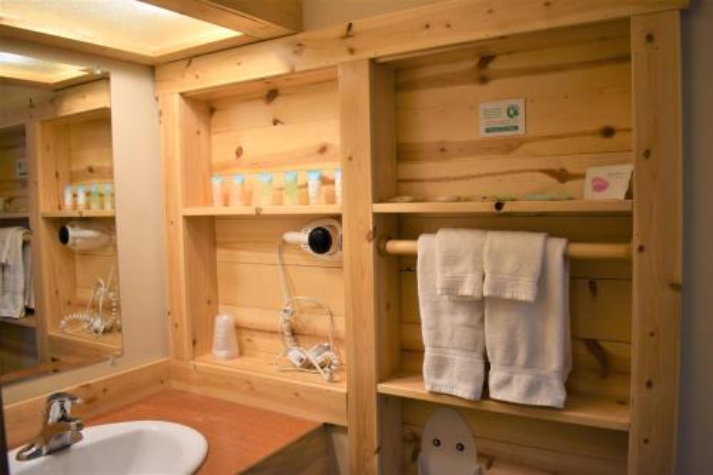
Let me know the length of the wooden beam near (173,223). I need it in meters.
0.75m
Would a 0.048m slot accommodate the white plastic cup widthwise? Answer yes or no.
no
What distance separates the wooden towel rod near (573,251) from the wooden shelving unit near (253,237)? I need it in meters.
0.94m
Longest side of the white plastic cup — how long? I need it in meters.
0.13m
